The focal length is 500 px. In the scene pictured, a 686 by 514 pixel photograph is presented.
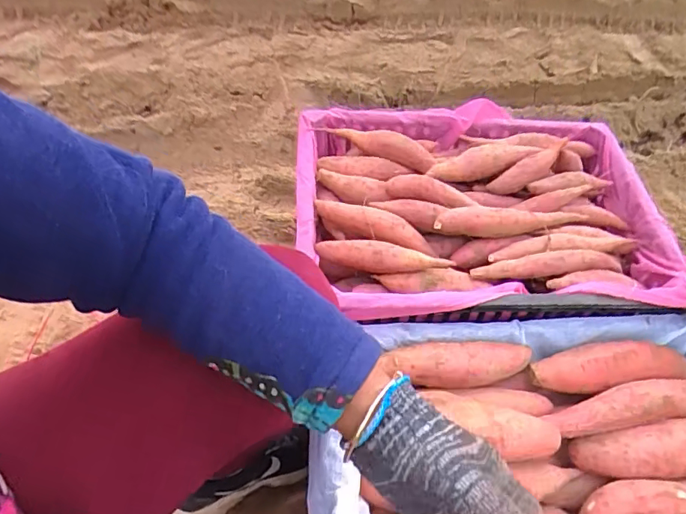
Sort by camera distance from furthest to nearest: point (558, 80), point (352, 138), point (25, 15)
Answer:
point (558, 80), point (25, 15), point (352, 138)

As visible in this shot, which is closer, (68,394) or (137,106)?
(68,394)

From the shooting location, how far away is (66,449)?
16.92 inches

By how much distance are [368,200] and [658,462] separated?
451 millimetres

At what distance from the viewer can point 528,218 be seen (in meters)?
0.654

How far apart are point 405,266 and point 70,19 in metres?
1.315

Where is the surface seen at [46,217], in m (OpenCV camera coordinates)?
(-0.148, -0.020, 0.263)

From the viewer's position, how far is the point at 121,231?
29.9 centimetres

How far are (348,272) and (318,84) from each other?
875mm

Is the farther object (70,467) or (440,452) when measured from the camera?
(70,467)

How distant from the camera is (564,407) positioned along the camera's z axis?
551 millimetres

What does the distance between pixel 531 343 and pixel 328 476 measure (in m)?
0.294

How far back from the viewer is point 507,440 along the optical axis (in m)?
0.473

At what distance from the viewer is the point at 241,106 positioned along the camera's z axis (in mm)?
1233

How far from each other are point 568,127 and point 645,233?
0.243 metres

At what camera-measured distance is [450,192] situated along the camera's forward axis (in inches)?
25.51

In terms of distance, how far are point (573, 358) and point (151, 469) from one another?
1.501ft

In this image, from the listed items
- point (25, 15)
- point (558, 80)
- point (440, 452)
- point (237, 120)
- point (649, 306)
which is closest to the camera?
point (440, 452)

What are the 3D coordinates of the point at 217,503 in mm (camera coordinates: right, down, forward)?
(-165, 327, 676)

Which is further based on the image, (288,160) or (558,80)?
(558,80)

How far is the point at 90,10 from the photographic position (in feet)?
4.627

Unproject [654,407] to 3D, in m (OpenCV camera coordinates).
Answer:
(0.347, 0.168, 0.525)

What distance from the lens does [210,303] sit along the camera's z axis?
0.322 metres
